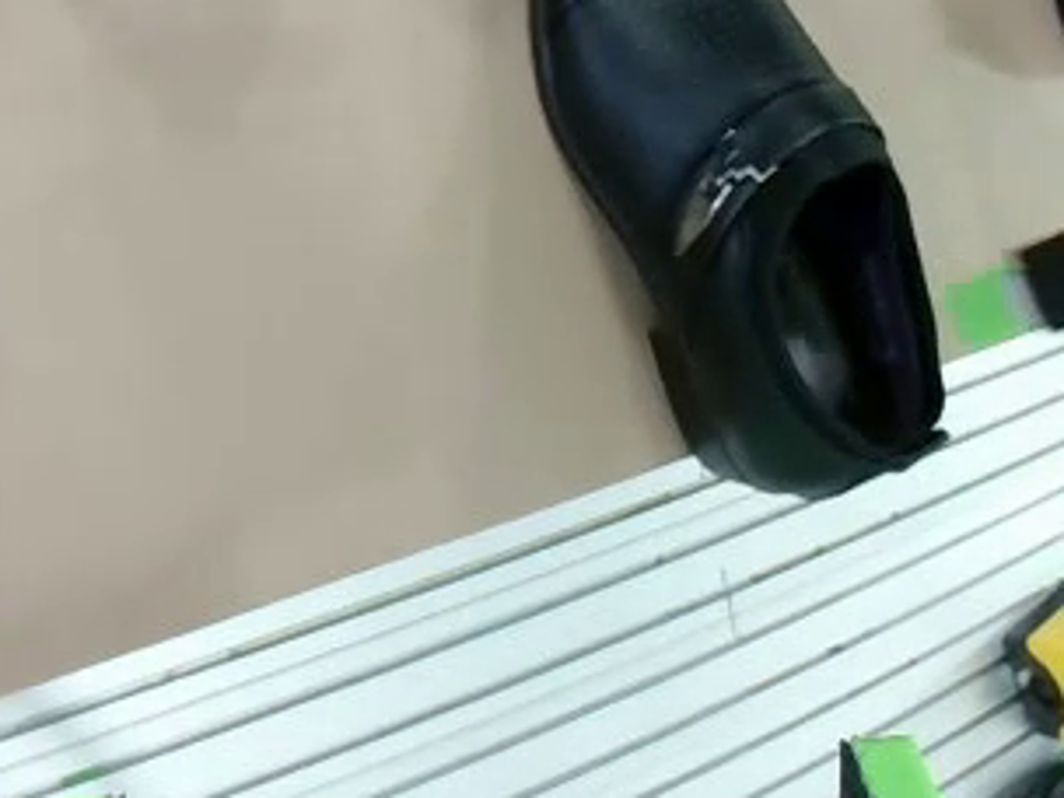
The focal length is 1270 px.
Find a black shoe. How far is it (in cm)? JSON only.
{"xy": [729, 159], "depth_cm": 41.8}
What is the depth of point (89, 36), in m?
0.392
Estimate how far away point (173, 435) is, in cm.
41.1
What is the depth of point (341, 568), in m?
0.439
